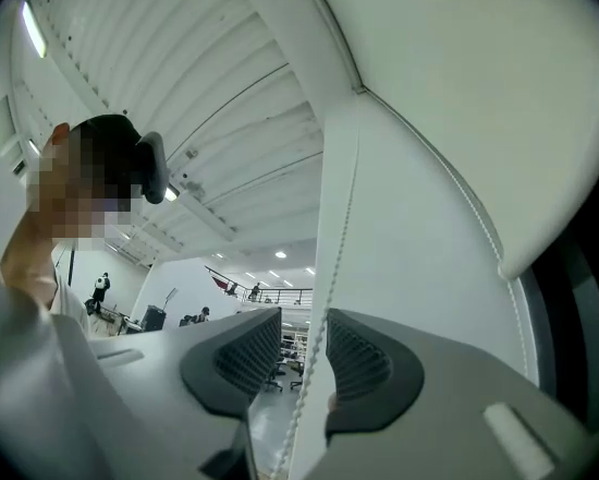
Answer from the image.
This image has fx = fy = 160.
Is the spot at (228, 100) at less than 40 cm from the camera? No.
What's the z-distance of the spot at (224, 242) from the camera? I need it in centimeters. Close to 236.1 cm.
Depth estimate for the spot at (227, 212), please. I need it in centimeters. Roughly 201.6 cm.
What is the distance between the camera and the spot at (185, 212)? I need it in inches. Somewhere near 84.2 in.
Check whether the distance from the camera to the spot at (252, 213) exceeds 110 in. No.
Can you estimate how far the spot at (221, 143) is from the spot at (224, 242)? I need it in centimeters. Roughly 150.5 cm in a straight line.
